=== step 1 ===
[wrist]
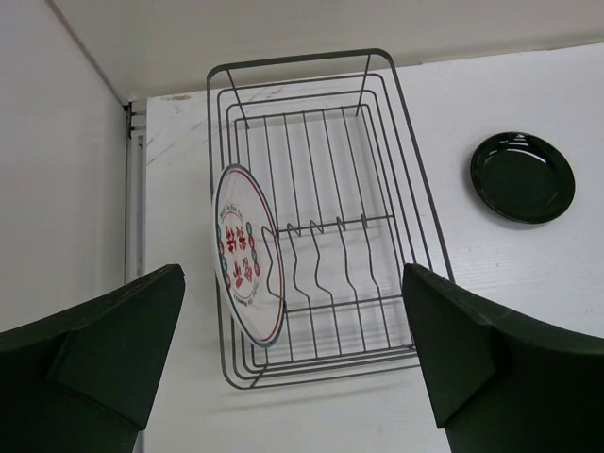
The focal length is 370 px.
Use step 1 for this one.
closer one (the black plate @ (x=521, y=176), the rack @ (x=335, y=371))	The rack
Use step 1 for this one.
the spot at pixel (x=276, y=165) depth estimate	22.0 inches
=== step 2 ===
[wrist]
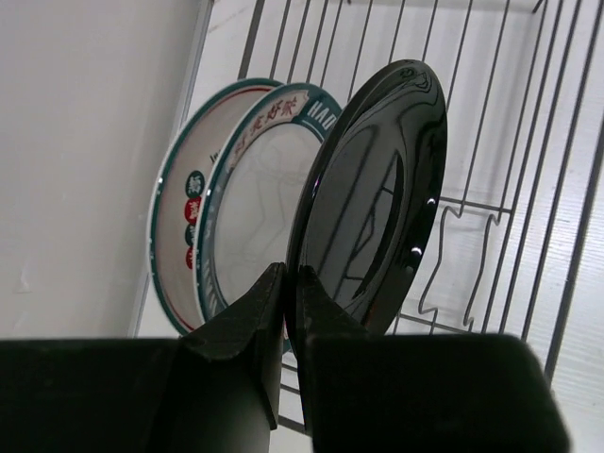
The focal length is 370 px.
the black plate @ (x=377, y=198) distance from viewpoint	7.6 inches
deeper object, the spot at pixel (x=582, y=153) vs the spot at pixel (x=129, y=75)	The spot at pixel (x=129, y=75)
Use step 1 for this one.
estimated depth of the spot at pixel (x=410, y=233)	20.6 inches
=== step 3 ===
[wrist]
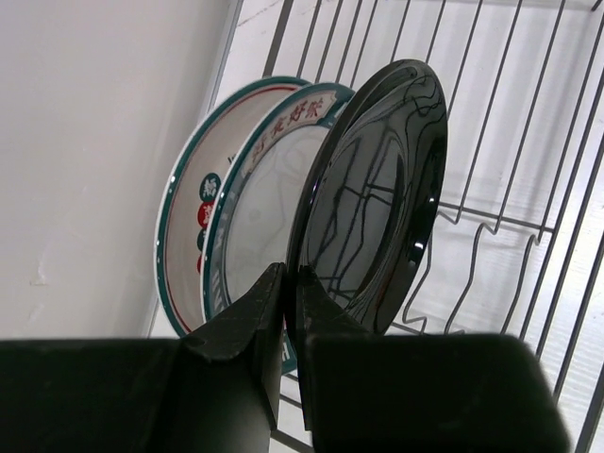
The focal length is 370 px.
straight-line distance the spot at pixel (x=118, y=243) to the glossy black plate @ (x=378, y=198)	12.9 inches
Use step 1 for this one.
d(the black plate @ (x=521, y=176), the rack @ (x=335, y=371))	15.4 inches
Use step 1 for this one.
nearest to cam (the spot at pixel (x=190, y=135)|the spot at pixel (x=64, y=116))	The spot at pixel (x=64, y=116)
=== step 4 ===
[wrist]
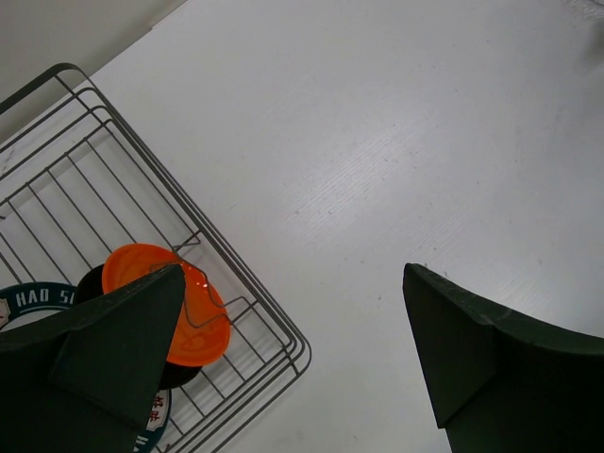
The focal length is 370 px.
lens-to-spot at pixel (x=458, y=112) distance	19.2 inches
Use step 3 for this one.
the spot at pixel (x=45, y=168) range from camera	12.3 inches
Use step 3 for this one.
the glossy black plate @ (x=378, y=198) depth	7.5 inches
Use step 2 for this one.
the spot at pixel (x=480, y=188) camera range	13.2 inches
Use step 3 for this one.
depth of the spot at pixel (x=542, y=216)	11.9 inches
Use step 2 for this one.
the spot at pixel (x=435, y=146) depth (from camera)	8.5 inches
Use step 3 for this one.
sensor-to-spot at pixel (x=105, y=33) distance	12.9 inches
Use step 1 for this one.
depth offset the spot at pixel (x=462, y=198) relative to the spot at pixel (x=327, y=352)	2.8 inches
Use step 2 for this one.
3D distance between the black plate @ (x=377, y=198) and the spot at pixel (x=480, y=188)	7.5 inches
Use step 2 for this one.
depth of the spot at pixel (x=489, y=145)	13.2 inches
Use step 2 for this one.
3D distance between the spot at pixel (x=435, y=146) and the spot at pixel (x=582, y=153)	7.6 inches
